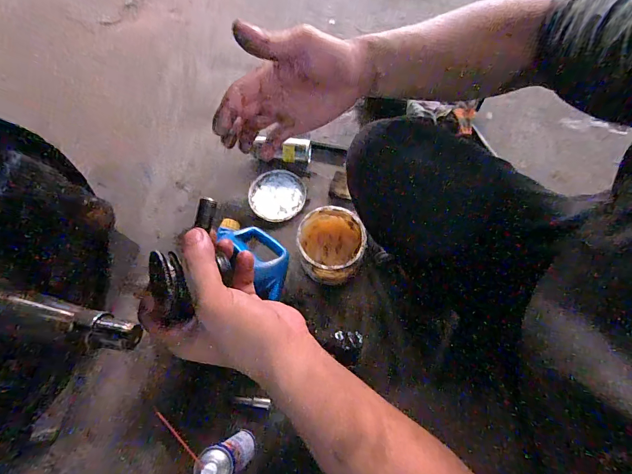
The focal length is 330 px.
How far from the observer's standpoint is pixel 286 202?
0.914m

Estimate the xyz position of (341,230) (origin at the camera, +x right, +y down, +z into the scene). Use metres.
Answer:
(0.065, -0.016, 0.831)

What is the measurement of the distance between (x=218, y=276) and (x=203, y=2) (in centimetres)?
152.0

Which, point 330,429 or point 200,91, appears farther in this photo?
point 200,91

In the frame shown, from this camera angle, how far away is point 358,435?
23.2 centimetres

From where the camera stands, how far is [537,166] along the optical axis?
963 mm

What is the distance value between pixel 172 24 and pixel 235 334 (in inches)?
58.42

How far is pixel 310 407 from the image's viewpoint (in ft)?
0.764

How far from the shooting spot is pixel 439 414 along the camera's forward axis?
62.5cm

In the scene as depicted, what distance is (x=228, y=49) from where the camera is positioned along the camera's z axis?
1.413m

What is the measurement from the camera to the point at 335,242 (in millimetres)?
829

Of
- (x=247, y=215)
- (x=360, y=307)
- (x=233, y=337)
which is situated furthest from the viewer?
(x=247, y=215)

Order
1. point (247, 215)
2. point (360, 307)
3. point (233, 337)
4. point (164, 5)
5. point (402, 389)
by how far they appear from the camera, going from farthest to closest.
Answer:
point (164, 5)
point (247, 215)
point (360, 307)
point (402, 389)
point (233, 337)

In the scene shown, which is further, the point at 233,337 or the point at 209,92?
the point at 209,92

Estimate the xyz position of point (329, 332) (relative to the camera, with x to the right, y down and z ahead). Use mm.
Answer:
(33, 225, 781)

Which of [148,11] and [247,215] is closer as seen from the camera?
[247,215]

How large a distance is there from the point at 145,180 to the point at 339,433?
864mm

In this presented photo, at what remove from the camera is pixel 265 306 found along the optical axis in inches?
9.97

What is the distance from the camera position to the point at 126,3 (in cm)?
124.9

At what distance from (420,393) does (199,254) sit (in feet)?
2.010

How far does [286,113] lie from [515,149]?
2.883 feet

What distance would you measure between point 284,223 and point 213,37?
0.957 metres

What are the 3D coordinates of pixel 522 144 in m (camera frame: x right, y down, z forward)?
(0.601, -0.268, 0.950)
